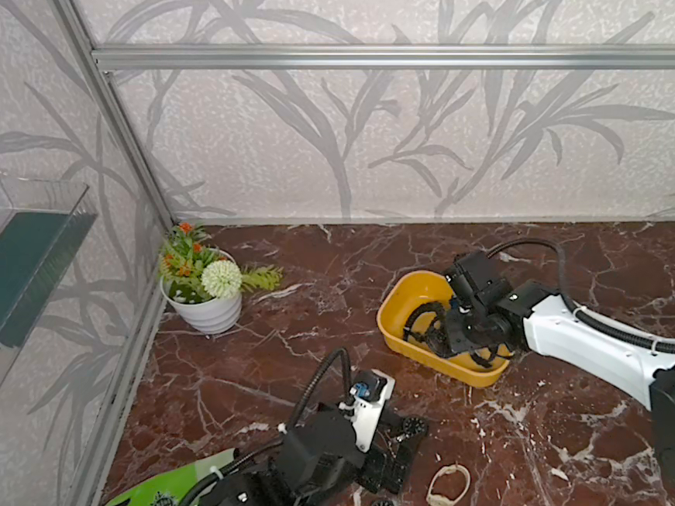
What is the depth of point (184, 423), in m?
0.940
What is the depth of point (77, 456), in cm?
95.3
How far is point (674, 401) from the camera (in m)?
0.498
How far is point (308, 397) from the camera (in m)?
0.568
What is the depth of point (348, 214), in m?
1.261
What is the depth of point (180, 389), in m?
0.980
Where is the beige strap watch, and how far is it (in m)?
(441, 502), 0.839 m
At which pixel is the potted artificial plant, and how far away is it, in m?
(203, 285), 0.940 m
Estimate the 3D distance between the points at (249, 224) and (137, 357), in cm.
35.7
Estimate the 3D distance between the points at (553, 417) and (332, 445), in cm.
49.3
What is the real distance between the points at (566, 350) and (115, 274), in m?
0.865
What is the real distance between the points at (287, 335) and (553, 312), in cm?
56.7
